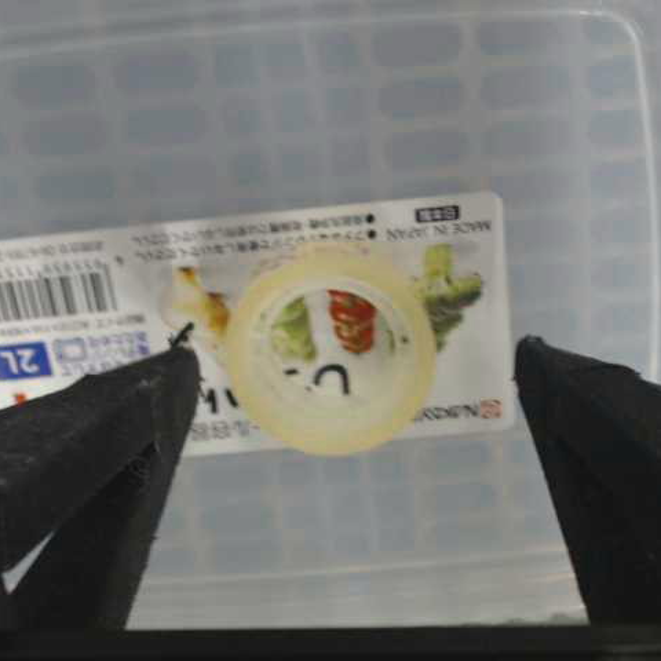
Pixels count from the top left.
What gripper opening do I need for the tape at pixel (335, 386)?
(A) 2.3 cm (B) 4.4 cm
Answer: B
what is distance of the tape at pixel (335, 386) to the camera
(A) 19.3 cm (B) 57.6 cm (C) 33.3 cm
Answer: A
